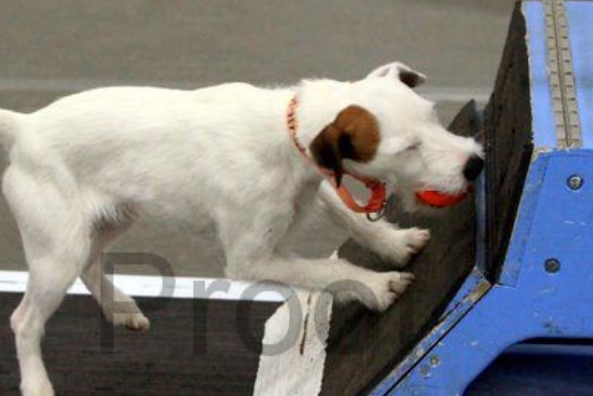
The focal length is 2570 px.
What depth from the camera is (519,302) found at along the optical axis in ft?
13.9

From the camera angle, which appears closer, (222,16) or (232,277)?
(232,277)

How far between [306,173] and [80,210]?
0.56 metres

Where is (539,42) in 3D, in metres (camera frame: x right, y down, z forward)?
(0.46, -0.30, 4.90)

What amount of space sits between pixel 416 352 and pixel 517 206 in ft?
1.30

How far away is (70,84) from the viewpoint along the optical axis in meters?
8.97

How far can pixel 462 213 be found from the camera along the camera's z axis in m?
4.84

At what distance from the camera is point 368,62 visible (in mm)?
9312

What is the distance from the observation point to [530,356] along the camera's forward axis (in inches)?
215

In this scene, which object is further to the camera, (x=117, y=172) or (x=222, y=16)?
(x=222, y=16)

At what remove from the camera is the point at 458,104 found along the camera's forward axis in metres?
8.58

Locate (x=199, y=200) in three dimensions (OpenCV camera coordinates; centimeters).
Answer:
(-19, 0, 493)

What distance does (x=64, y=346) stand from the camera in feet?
19.7

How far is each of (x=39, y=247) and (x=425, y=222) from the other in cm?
80

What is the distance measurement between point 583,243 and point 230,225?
925 millimetres

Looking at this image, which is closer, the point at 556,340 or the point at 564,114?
the point at 564,114

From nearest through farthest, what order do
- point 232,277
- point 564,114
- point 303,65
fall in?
point 564,114 < point 232,277 < point 303,65

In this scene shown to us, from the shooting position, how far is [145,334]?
6.09 meters

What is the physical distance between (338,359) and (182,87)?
12.6 feet

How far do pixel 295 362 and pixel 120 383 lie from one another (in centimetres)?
45

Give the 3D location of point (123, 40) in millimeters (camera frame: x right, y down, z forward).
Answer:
(-667, -605, 9900)

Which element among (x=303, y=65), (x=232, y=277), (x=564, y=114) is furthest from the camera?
(x=303, y=65)

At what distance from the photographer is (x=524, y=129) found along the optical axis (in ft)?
14.1
